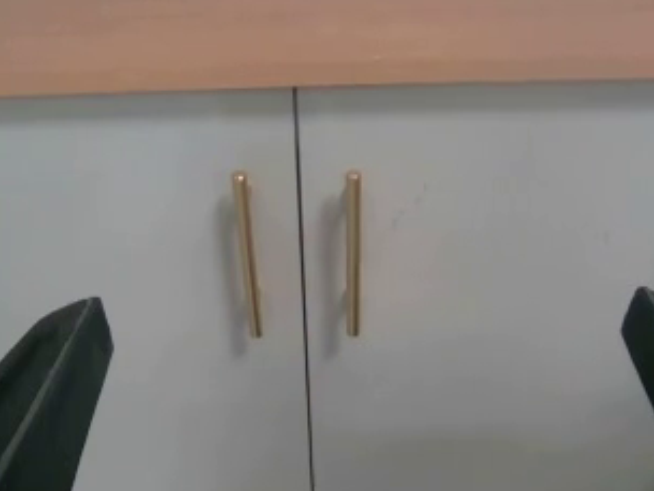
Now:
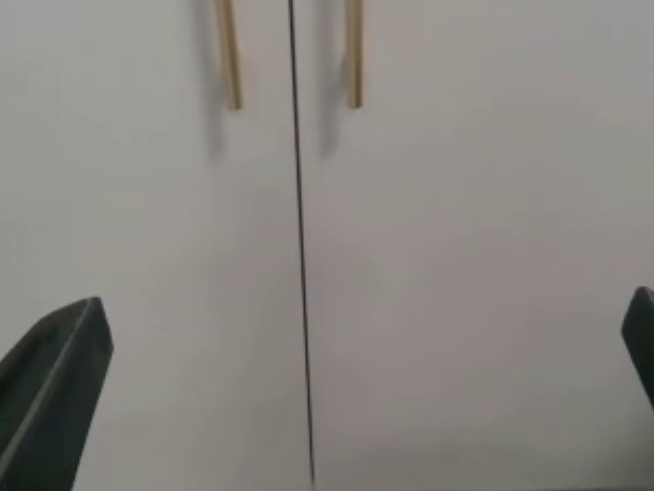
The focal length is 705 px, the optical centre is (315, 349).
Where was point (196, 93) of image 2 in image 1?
[224, 316]
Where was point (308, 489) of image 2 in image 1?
out of view
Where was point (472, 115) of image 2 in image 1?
[449, 328]
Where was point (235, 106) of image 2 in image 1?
[256, 333]
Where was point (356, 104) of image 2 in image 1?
[354, 332]
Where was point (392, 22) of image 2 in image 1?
[383, 270]
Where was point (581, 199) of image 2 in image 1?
[541, 383]
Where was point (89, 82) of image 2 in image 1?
[136, 310]
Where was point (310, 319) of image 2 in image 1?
[316, 466]
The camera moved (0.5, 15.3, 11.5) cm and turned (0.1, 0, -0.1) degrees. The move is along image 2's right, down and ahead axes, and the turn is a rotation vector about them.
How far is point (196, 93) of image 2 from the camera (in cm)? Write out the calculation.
Match in image 1: (224, 316)
Lens distortion: small
Without the rotation = (224, 316) rotated by (-0.1, 0, 0.1) degrees = (224, 317)
Shift in y = 317 - 93 = 224 px
Pixels from centre = 317 - 349 = -32 px
Depth = (focal length × move down - pixels from centre × move ahead) / shift = (705 × 15.3 - (-32) × 11.5) / 224 = (10786.5 - (-368)) / 224 = 11154.5 / 224 = 49.8 cm
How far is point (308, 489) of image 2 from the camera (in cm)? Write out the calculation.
Match in image 1: out of view, so can't triangulate
Estimated depth ≈ 80.7 cm
